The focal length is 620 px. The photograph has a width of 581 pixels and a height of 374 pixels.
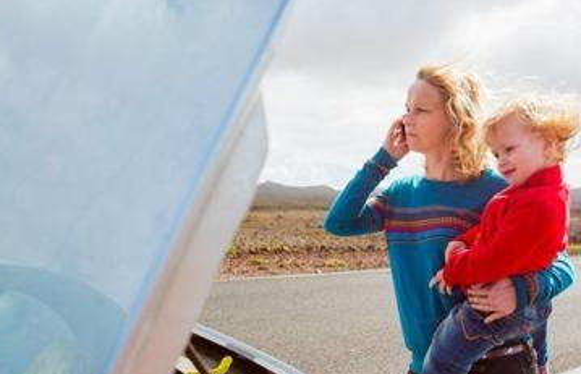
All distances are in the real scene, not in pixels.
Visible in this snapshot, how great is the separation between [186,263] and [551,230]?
1.80 metres

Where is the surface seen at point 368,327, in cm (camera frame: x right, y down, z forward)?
(86, 153, 675)

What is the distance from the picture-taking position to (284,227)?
27.1 m

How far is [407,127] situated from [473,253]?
53 centimetres

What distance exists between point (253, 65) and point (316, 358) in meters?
5.14

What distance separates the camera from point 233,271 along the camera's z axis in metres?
10.2

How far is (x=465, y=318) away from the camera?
7.17ft

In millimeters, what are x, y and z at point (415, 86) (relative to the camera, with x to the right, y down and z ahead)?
(466, -372, 2276)

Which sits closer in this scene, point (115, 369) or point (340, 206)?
point (115, 369)

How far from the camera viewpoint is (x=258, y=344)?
18.8 feet

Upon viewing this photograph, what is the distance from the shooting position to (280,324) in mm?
6585

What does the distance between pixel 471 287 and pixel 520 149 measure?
1.70ft

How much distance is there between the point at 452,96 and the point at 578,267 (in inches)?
609

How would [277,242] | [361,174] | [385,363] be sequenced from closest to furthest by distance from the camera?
[361,174], [385,363], [277,242]

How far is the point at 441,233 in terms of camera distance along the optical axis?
90.2 inches

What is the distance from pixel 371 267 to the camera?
1208 centimetres

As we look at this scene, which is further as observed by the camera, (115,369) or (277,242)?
(277,242)

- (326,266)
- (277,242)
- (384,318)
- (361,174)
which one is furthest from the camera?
(277,242)

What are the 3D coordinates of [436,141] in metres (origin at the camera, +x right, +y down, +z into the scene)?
(0.55, -0.17, 2.30)

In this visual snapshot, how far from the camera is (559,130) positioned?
2179 millimetres

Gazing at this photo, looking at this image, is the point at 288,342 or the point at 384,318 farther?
the point at 384,318

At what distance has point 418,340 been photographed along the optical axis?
2456 mm

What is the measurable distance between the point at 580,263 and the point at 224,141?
1896 centimetres
